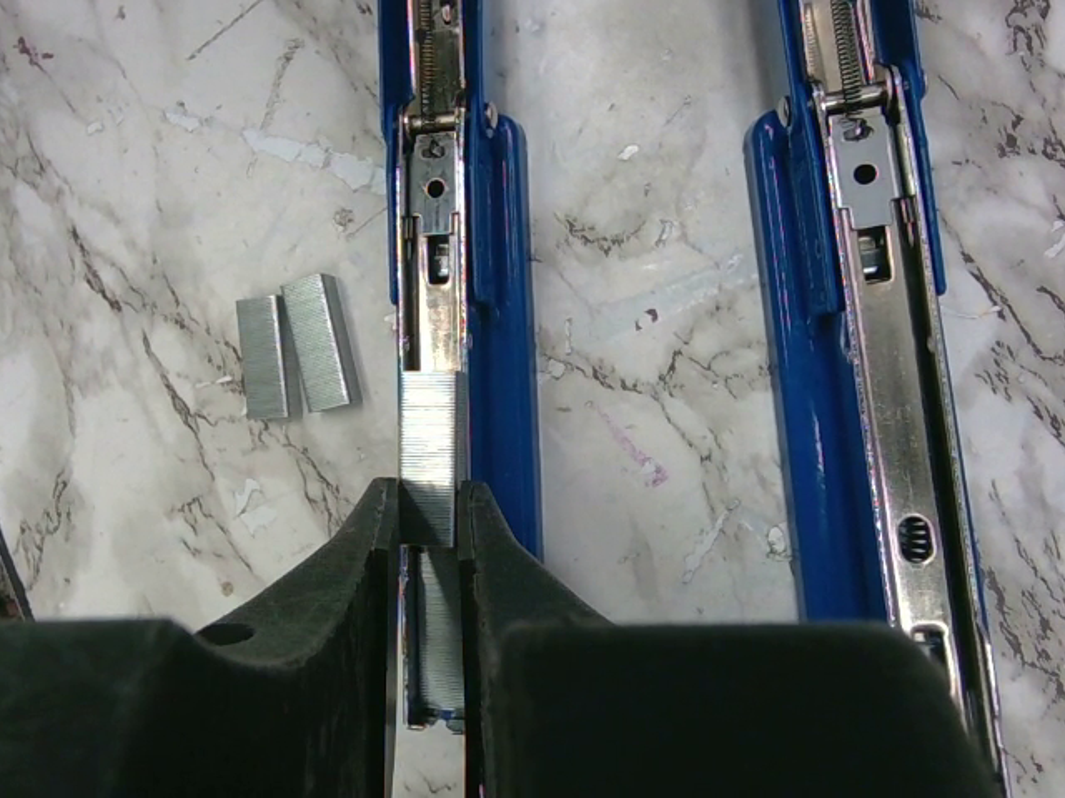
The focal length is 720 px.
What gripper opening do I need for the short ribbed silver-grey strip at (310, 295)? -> ~0.014m
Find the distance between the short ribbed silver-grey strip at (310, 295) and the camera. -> ~0.189m
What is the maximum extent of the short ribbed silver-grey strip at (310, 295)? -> ~0.035m
